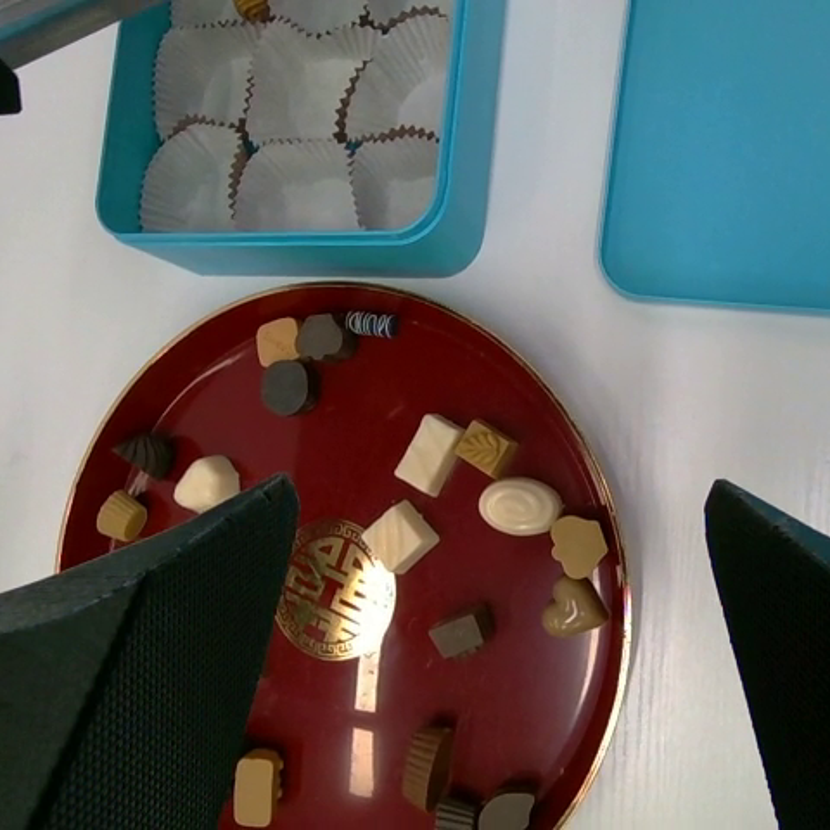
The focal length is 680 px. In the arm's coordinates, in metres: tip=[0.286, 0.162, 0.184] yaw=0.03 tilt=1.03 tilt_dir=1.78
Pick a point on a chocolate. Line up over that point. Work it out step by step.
Chocolate: at (291, 384)
Going straight down, the gripper lands at: (599, 500)
Error right in the image ≈ -0.154 m
Error up in the image ≈ 0.056 m
Image right, in the arm's axes = (cos(yaw), sin(yaw)) = (cos(0.03), sin(0.03)) = (1.000, 0.030)
Image up, in the arm's axes = (-sin(yaw), cos(yaw)) = (-0.030, 1.000)
Move = error right · image right + error up · image up = -0.154 · (1.000, 0.030) + 0.056 · (-0.030, 1.000) = (-0.156, 0.051) m
Goal = tip + move = (0.286, 0.162) + (-0.156, 0.051) = (0.130, 0.213) m
Length of the move = √((-0.156)² + 0.051²) = 0.164 m
Lined up already (within 0.02 m)? 0.164 ≥ 0.02, so no
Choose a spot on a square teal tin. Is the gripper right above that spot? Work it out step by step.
Square teal tin: at (436, 246)
Going straight down, the gripper lands at: (599, 500)
Error right in the image ≈ -0.071 m
Error up in the image ≈ 0.112 m
Image right, in the arm's axes = (cos(yaw), sin(yaw)) = (cos(0.03), sin(0.03)) = (1.000, 0.030)
Image up, in the arm's axes = (-sin(yaw), cos(yaw)) = (-0.030, 1.000)
Move = error right · image right + error up · image up = -0.071 · (1.000, 0.030) + 0.112 · (-0.030, 1.000) = (-0.074, 0.110) m
Goal = tip + move = (0.286, 0.162) + (-0.074, 0.110) = (0.212, 0.272) m
Length of the move = √((-0.074)² + 0.110²) = 0.133 m
Lined up (within 0.02 m)? 0.133 ≥ 0.02, so no
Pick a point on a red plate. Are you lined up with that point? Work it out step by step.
Red plate: at (529, 704)
Going straight down, the gripper lands at: (599, 500)
Error right in the image ≈ -0.036 m
Error up in the image ≈ -0.092 m
Image right, in the arm's axes = (cos(yaw), sin(yaw)) = (cos(0.03), sin(0.03)) = (1.000, 0.030)
Image up, in the arm's axes = (-sin(yaw), cos(yaw)) = (-0.030, 1.000)
Move = error right · image right + error up · image up = -0.036 · (1.000, 0.030) + (-0.092) · (-0.030, 1.000) = (-0.033, -0.093) m
Goal = tip + move = (0.286, 0.162) + (-0.033, -0.093) = (0.253, 0.069) m
Length of the move = √((-0.033)² + (-0.093)²) = 0.099 m
Lined up (within 0.02 m)? 0.099 ≥ 0.02, so no
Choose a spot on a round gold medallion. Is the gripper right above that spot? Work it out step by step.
Round gold medallion: at (338, 600)
Going straight down, the gripper lands at: (599, 500)
Error right in the image ≈ -0.134 m
Error up in the image ≈ -0.051 m
Image right, in the arm's axes = (cos(yaw), sin(yaw)) = (cos(0.03), sin(0.03)) = (1.000, 0.030)
Image up, in the arm's axes = (-sin(yaw), cos(yaw)) = (-0.030, 1.000)
Move = error right · image right + error up · image up = -0.134 · (1.000, 0.030) + (-0.051) · (-0.030, 1.000) = (-0.132, -0.055) m
Goal = tip + move = (0.286, 0.162) + (-0.132, -0.055) = (0.154, 0.107) m
Length of the move = √((-0.132)² + (-0.055)²) = 0.143 m
Lined up (within 0.02 m)? 0.143 ≥ 0.02, so no
